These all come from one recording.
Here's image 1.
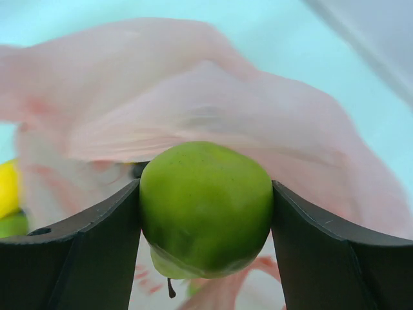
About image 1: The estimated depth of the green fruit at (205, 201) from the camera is 109 mm.
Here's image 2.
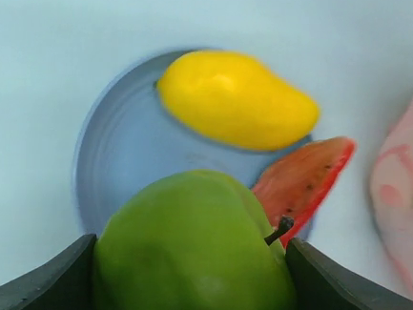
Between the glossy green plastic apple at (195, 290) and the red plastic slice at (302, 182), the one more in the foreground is the glossy green plastic apple.
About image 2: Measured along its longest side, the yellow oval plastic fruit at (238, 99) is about 105 mm.
